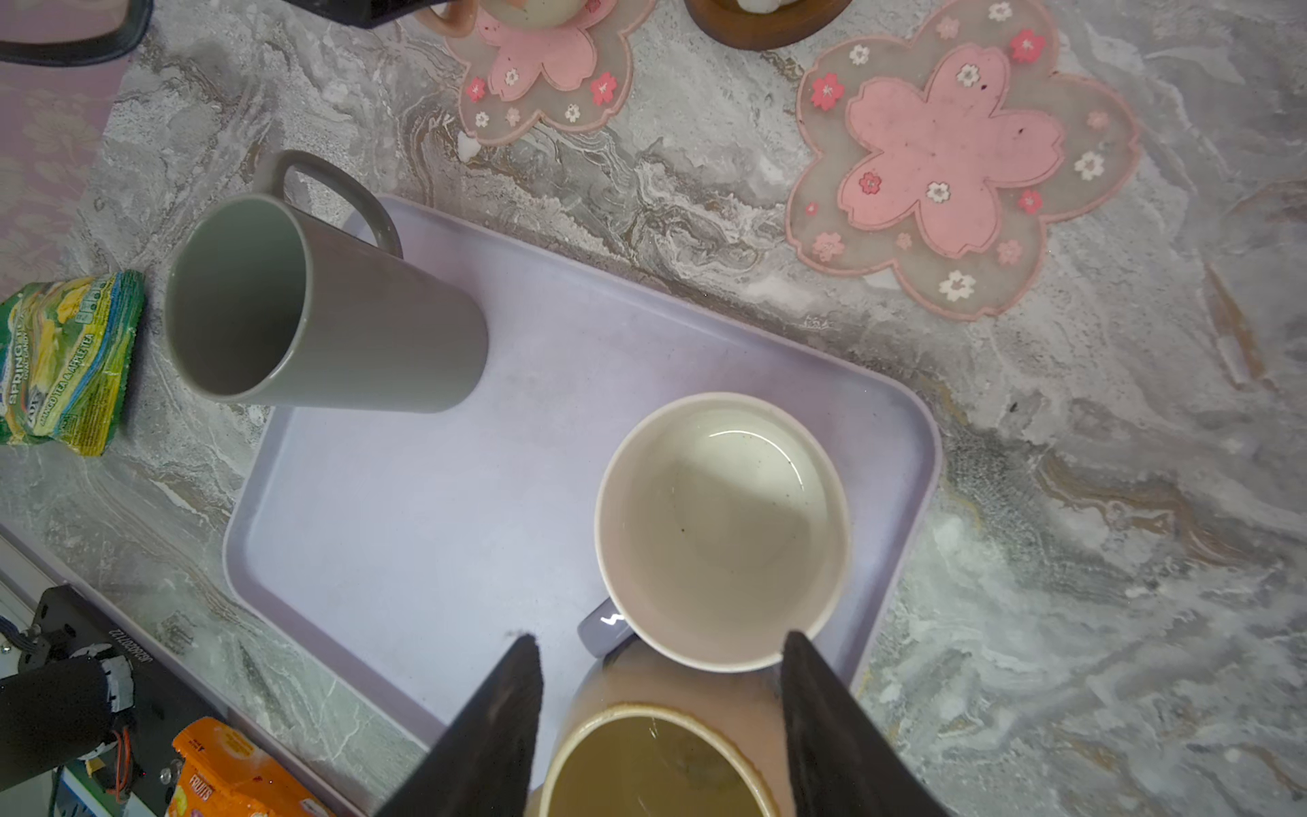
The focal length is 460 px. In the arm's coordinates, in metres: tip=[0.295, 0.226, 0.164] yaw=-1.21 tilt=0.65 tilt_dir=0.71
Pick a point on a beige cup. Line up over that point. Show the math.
Beige cup: at (723, 508)
Going straight down, the gripper lands at: (725, 545)
Gap right in the picture ≈ 0.000 m
Gap up in the picture ≈ 0.017 m
Picture right, in the arm's axes = (cos(yaw), sin(yaw)) = (cos(-1.21), sin(-1.21)) = (0.353, -0.936)
Picture up, in the arm's axes = (-sin(yaw), cos(yaw)) = (0.936, 0.353)
Move = gap right * picture right + gap up * picture up = 0.000 * (0.353, -0.936) + 0.017 * (0.936, 0.353) = (0.016, 0.006) m
Goal = tip + move = (0.295, 0.226) + (0.016, 0.006) = (0.311, 0.232) m
Length of the move = sqrt(0.016^2 + 0.006^2) = 0.017 m
Lined up already (within 0.02 m)? 0.017 < 0.02, so yes
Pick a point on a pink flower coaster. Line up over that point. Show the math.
Pink flower coaster: at (969, 146)
Going straight down, the gripper lands at: (725, 545)
Gap right in the picture ≈ 0.124 m
Gap up in the picture ≈ 0.181 m
Picture right, in the arm's axes = (cos(yaw), sin(yaw)) = (cos(-1.21), sin(-1.21)) = (0.353, -0.936)
Picture up, in the arm's axes = (-sin(yaw), cos(yaw)) = (0.936, 0.353)
Move = gap right * picture right + gap up * picture up = 0.124 * (0.353, -0.936) + 0.181 * (0.936, 0.353) = (0.213, -0.052) m
Goal = tip + move = (0.295, 0.226) + (0.213, -0.052) = (0.508, 0.174) m
Length of the move = sqrt(0.213^2 + (-0.052)^2) = 0.219 m
Lined up already (within 0.02 m)? 0.219 >= 0.02, so no
